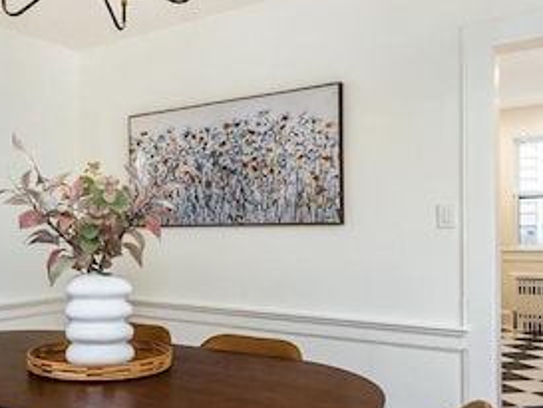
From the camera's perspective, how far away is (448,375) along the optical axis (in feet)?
10.2

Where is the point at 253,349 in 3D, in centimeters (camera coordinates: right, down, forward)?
(-8, 55, 228)

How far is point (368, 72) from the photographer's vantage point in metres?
3.39

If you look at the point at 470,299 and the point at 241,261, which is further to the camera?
the point at 241,261

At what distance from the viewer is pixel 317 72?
3520 millimetres

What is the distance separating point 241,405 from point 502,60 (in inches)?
173

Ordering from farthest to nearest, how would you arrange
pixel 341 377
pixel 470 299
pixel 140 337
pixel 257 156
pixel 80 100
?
pixel 80 100 → pixel 257 156 → pixel 470 299 → pixel 140 337 → pixel 341 377

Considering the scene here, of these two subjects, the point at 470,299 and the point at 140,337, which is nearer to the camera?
the point at 140,337

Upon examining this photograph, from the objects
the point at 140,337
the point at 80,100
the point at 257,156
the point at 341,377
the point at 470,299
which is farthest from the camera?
the point at 80,100

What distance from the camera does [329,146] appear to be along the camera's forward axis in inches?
136

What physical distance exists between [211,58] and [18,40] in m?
1.32

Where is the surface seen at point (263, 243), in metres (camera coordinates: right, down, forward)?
(-0.07, 0.24, 3.65)

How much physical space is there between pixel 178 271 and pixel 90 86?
1533 millimetres

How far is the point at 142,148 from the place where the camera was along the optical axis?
400cm

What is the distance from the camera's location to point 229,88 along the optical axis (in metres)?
3.77

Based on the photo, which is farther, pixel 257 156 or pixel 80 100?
pixel 80 100

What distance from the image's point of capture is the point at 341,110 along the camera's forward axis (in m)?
3.43

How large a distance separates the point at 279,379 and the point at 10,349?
41.7 inches

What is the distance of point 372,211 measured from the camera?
3346 mm

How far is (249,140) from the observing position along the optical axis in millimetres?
3664

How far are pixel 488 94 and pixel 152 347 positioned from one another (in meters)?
2.00

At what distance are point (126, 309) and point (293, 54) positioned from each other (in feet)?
7.26

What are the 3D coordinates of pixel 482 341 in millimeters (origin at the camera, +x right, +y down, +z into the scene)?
(973, 661, 3039)
